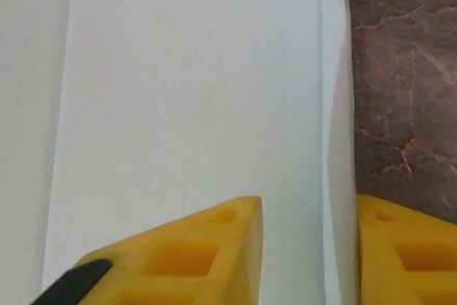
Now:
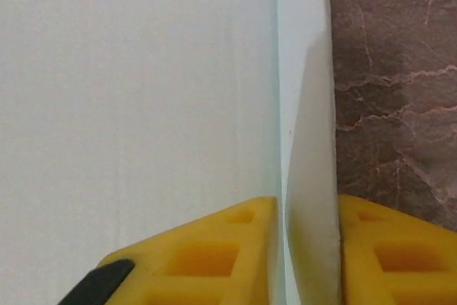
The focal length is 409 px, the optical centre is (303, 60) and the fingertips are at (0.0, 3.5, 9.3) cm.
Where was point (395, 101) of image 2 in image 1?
[410, 4]
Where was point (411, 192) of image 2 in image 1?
[425, 76]
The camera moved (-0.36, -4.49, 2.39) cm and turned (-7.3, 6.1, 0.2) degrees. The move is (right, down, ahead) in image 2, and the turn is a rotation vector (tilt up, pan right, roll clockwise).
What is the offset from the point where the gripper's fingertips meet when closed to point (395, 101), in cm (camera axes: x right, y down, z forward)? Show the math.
Match in image 1: (410, 4)
Lens distortion: small
Without the rotation = (410, 4) rotated by (7.3, -6.1, -0.2) degrees = (366, -49)
Shift in y = -49 − 101 = -150 px
Pixels from centre = -49 − 60 = -109 px
Depth = (focal length × move down − pixels from centre × move ahead) / shift = (409 × (-4.49) − (-109) × 2.39) / (-150) = (-1836.41 − (-260.51)) / (-150) = -1575.9 / (-150) = 10.5 cm
Right of the camera = (x − centre x) × depth / focal length = (395 − 303) × 10.5 / 409 = 2.4 cm
Down from the camera = (y − centre y) × depth / focal length = (101 − 60) × 10.5 / 409 = 1.1 cm
From the fingertips = (right, down, depth) − fingertips = (2.4, 1.1, 10.5) − (0.0, 3.5, 9.3) = (2.4, -2.4, 1.2) cm
Between the fingers? no
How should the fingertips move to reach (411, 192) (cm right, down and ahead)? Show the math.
Match in image 1: (425, 76)
Lens distortion: small
Without the rotation = (425, 76) rotated by (7.3, -6.1, -0.2) degrees = (379, 24)
Shift in y = 24 − 192 = -168 px
Pixels from centre = 24 − 60 = -36 px
Depth = (focal length × move down − pixels from centre × move ahead) / shift = (409 × (-4.49) − (-36) × 2.39) / (-168) = (-1836.41 − (-86.04)) / (-168) = -1750.37 / (-168) = 10.4 cm
Right of the camera = (x − centre x) × depth / focal length = (411 − 303) × 10.4 / 409 = 2.7 cm
Down from the camera = (y − centre y) × depth / focal length = (192 − 60) × 10.4 / 409 = 3.4 cm
From the fingertips = (right, down, depth) − fingertips = (2.7, 3.4, 10.4) − (0.0, 3.5, 9.3) = (2.7, -0.1, 1.1) cm
Between the fingers? maybe
